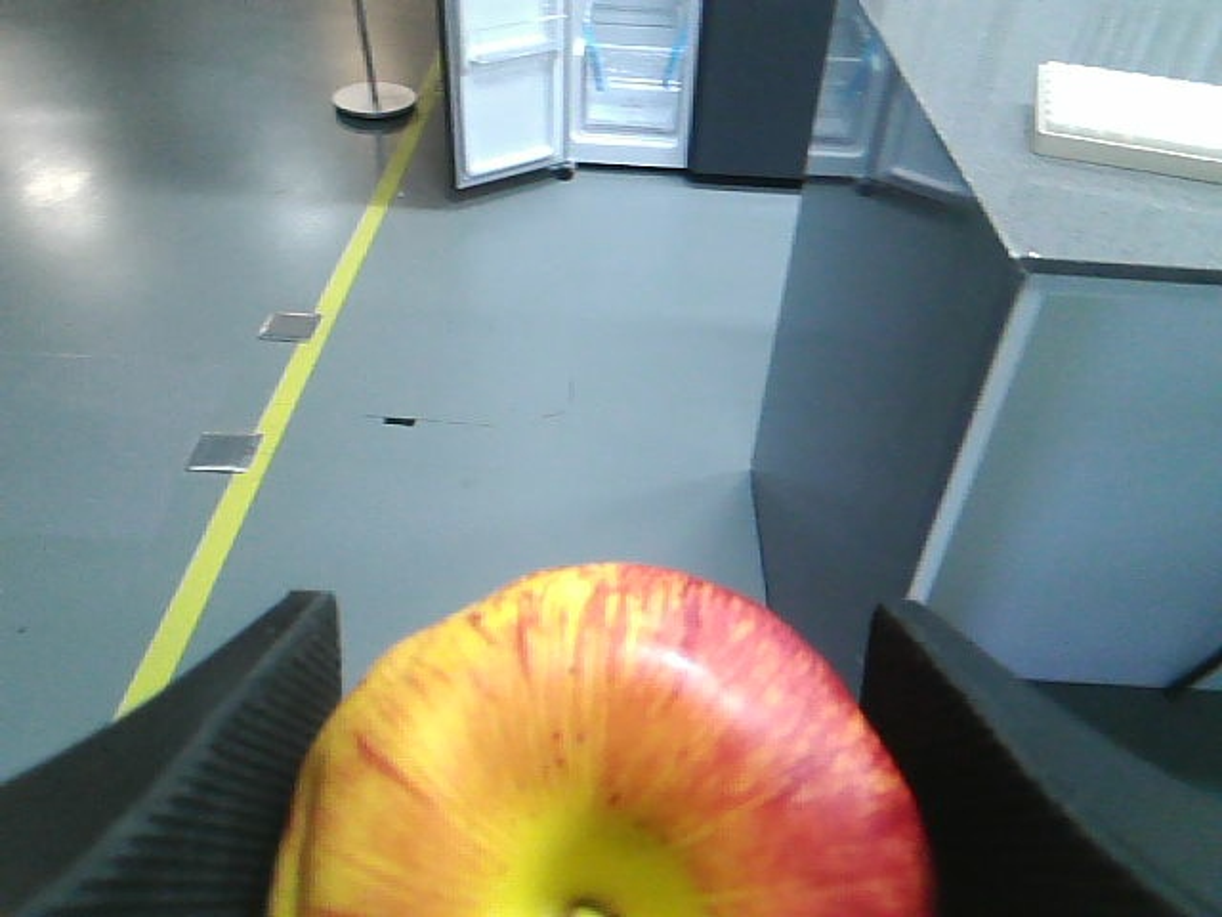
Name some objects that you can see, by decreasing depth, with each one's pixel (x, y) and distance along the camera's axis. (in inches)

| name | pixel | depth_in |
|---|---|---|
| round metal pole stand | [373, 100] | 127.6 |
| open refrigerator | [533, 85] | 105.1 |
| gray counter | [970, 65] | 41.0 |
| white keyboard | [1137, 121] | 33.0 |

